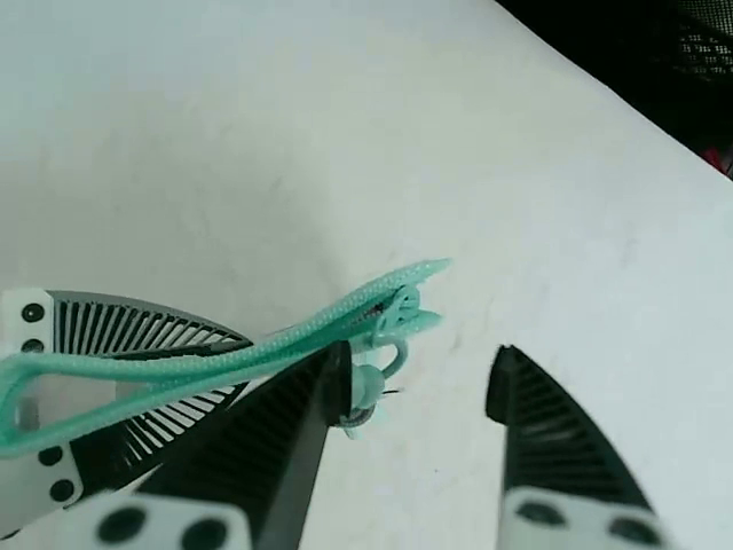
Input: camera to point (195,225) distance pls
Output: About 0.344 m.
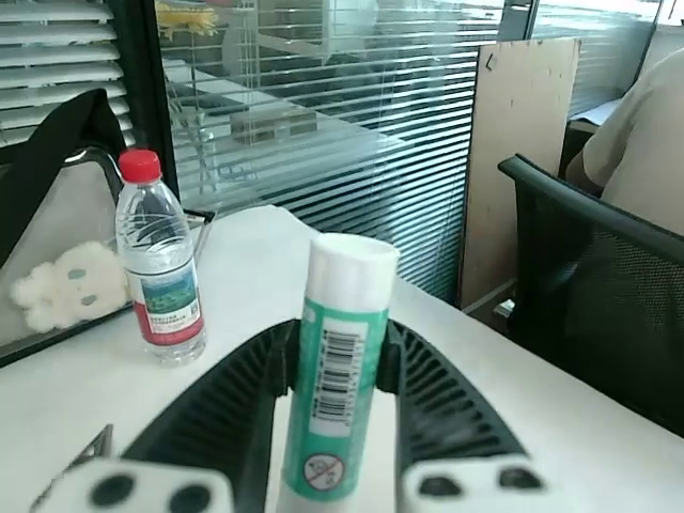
Input: camera to point (273,97) distance pls
Output: About 0.779 m.
